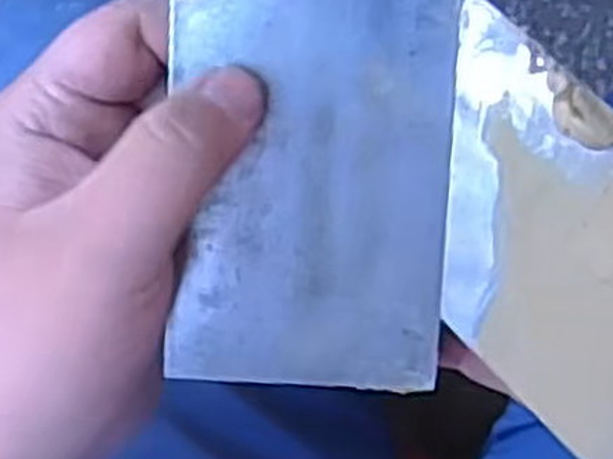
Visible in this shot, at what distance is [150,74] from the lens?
0.273 meters

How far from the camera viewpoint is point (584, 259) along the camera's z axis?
260 millimetres

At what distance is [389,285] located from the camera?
0.932 feet

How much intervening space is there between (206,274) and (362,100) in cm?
6.3

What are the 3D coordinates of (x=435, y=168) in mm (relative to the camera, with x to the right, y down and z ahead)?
(34, -16, 276)

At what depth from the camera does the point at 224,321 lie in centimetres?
28.7

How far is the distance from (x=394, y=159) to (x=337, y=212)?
0.021m

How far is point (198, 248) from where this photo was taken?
283mm

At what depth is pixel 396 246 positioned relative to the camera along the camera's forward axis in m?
0.281

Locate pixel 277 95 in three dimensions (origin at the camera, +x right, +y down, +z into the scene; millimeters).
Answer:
(-8, -35, 271)

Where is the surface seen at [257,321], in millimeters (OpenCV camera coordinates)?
(-13, 25, 287)

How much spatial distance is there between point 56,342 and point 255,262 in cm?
6.1

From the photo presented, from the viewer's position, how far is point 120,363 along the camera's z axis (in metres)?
0.252

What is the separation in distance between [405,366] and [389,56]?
0.280 ft

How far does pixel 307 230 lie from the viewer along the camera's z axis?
11.02 inches

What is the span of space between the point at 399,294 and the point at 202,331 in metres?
0.055

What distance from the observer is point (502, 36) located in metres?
0.260

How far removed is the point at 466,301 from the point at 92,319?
10.0cm
